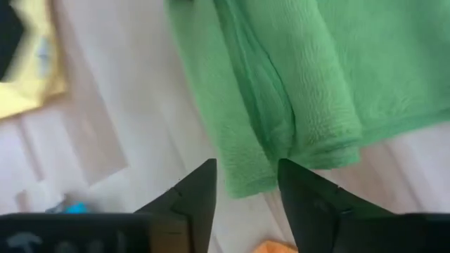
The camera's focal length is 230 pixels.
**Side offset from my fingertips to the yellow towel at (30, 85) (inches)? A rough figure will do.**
7 inches to the left

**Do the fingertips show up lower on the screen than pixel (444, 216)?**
No

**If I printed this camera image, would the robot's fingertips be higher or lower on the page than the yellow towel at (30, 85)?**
Lower

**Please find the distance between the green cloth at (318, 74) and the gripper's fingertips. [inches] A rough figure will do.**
About 2 inches

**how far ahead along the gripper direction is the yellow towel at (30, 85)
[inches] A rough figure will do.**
About 4 inches

